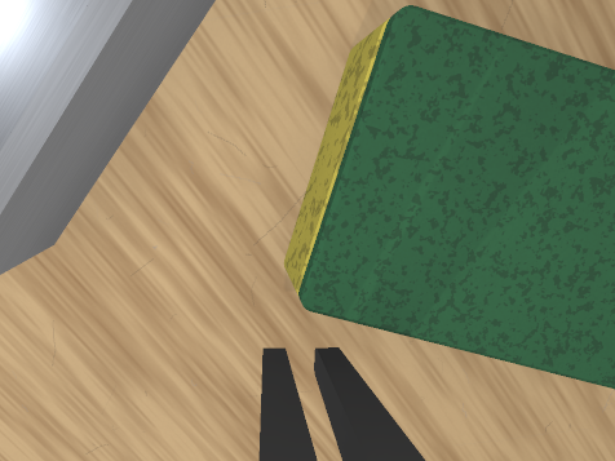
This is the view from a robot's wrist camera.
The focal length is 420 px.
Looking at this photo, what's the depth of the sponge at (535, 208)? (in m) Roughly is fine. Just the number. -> 0.11
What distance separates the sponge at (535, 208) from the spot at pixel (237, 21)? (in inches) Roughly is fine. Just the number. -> 4
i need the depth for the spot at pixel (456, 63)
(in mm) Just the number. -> 101
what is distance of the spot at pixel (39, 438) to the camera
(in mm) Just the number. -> 135
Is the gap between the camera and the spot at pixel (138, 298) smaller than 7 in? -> Yes.
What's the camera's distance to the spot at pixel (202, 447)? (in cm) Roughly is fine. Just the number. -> 15
